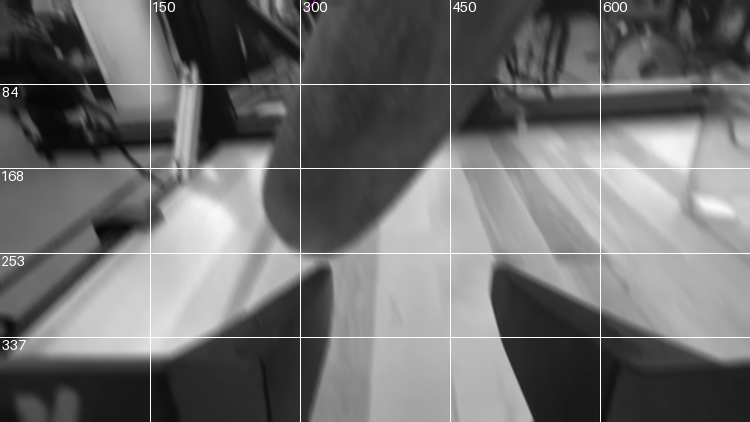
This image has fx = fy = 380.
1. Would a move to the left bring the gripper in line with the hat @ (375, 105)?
Yep.
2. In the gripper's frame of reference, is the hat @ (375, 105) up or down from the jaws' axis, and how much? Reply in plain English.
For the arm to point straight at the hat @ (375, 105), its up/down shift in the gripper's own frame is 4.9 centimeters up.
